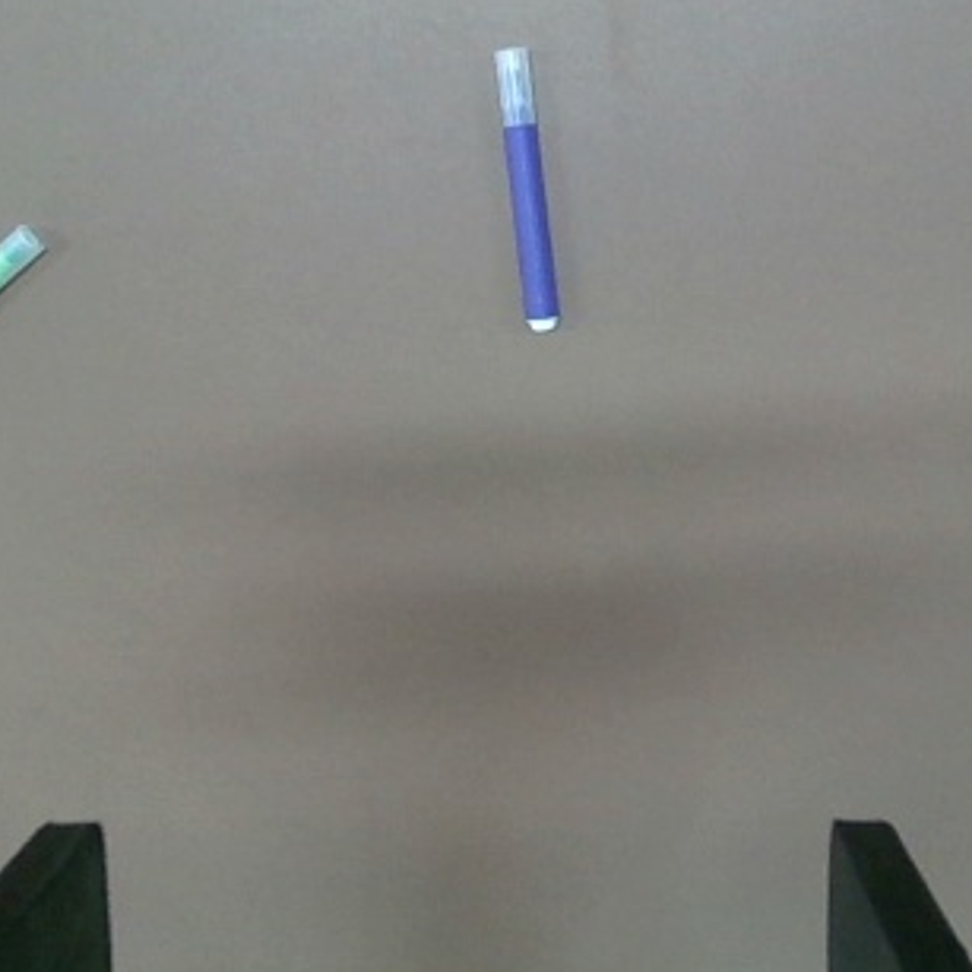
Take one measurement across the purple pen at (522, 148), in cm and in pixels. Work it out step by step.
True size ≈ 13.2 cm
Endpoints: (510, 48), (544, 331)
Size in the image = √((544 - 510)² + (331 - 48)²) = 285 px
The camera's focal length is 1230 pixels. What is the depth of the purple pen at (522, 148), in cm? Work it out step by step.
Distance from the camera = focal length × true size / size in the image = 1230 × 13.2 / 285 = 57.0 cm
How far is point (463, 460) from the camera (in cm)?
61.1
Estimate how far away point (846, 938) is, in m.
0.144
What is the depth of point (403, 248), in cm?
58.9
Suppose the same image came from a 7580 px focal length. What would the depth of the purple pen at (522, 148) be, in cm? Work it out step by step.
Distance from the camera = focal length × true size / size in the image = 7580 × 13.2 / 285 = 351.1 cm
